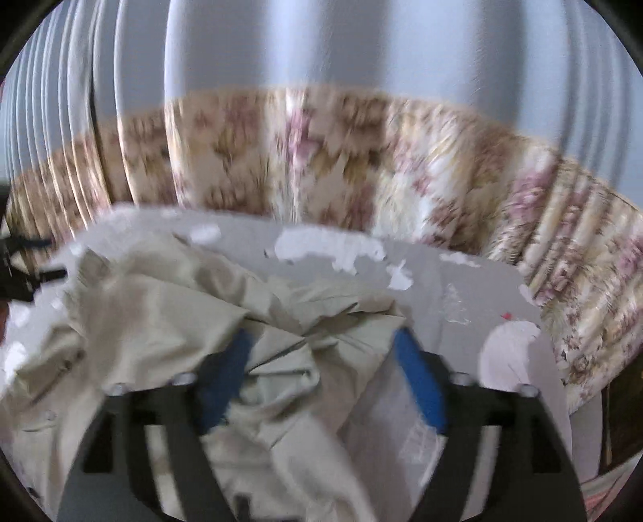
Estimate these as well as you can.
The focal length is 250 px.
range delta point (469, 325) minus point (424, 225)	-15 cm
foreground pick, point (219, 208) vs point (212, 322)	Point (212, 322)
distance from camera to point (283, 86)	36 cm
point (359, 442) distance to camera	17 cm
